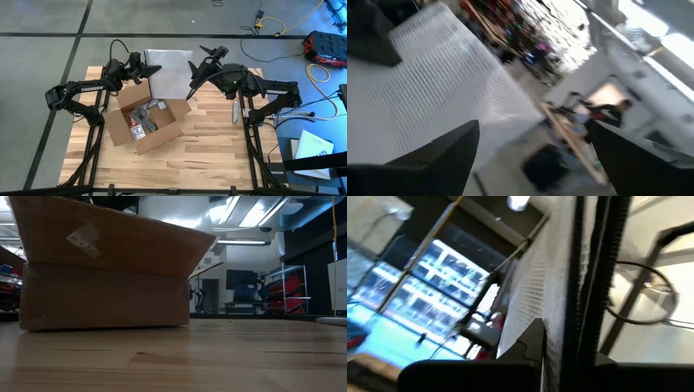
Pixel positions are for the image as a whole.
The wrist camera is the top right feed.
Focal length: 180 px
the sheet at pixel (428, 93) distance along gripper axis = 5.8 cm
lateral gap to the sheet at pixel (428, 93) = 9.5 cm left
